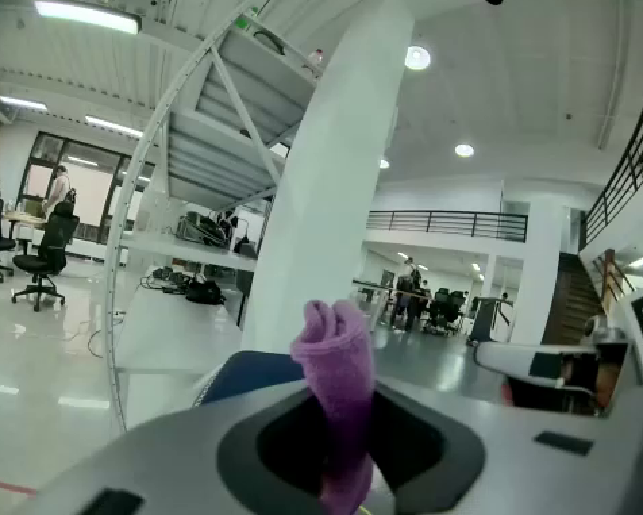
(1) Pixel (492, 438) or the purple cloth @ (339, 385), which one's closer?
Solution: Pixel (492, 438).
(2) Camera-to-pixel (246, 411) range, in centimeters?
Solution: 6.2 cm.
(3) Need to know the nearer one: pixel (204, 315) or pixel (258, 407).
Solution: Pixel (258, 407).
(4) From this vantage point, how far off is pixel (372, 154), in centimeters?
Solution: 65.6 cm.
(5) Estimate the camera's range to pixel (353, 426). Answer in centimeters.
Solution: 7.7 cm.
(6) Checking: how far is pixel (362, 399) from my camera right now, in centimeters?
Solution: 7.8 cm.
